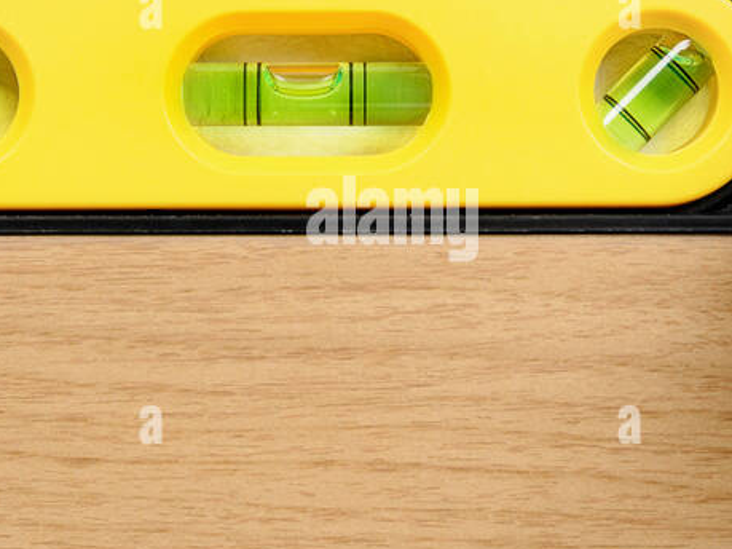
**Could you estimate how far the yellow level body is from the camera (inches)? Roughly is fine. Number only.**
9

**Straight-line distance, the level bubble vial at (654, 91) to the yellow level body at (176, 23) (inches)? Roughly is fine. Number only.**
3

